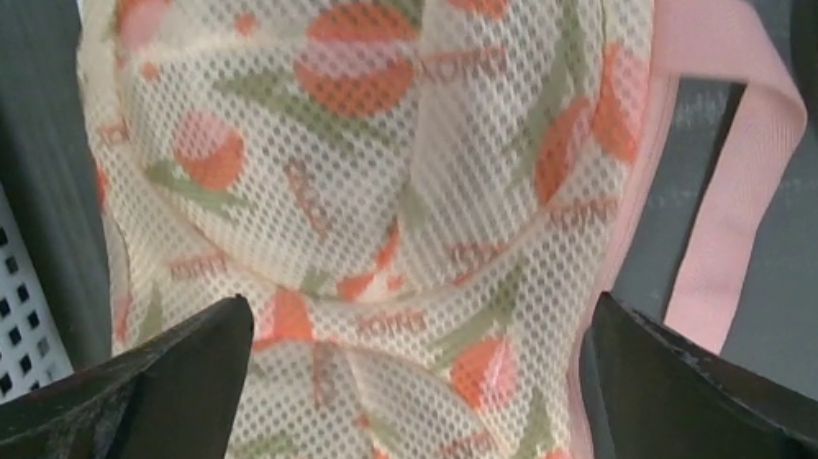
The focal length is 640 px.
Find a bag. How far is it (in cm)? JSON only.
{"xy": [384, 53], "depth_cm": 15.5}
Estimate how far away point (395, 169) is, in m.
0.166
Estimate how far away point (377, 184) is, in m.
0.167
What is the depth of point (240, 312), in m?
0.142
